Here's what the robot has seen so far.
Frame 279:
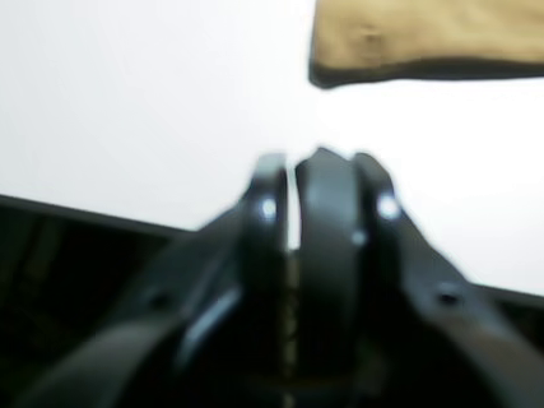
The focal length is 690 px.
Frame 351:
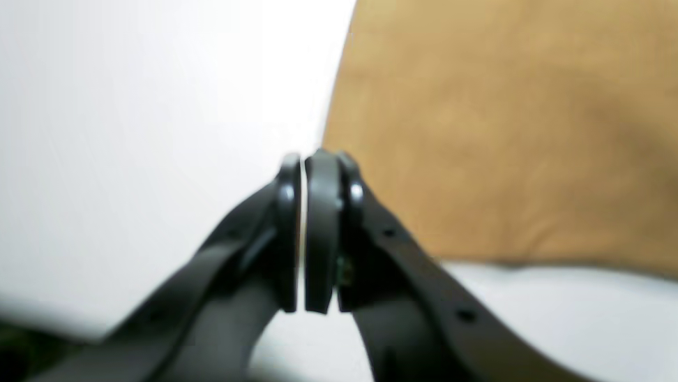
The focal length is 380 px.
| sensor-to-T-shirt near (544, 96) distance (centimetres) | 20.7 |
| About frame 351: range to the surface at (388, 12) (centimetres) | 21.3 |
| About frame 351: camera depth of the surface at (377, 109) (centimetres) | 20.6 |
